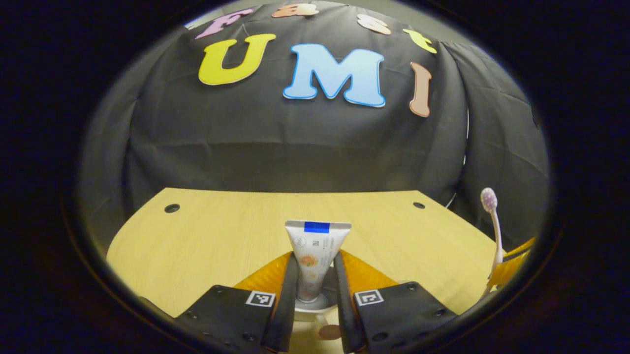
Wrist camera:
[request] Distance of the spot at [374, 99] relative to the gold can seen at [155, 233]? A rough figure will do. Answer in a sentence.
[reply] I don't see any gold can in this image.
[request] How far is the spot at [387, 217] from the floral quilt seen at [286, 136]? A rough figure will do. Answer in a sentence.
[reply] I can't find the floral quilt in this picture.
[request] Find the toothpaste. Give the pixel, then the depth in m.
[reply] [315, 255], 0.11 m
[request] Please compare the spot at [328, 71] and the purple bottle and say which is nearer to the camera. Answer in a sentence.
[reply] I can't answer that: there isn't a purple bottle in the photo.
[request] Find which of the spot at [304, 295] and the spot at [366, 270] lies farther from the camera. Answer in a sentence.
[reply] The spot at [304, 295] lies farther out.
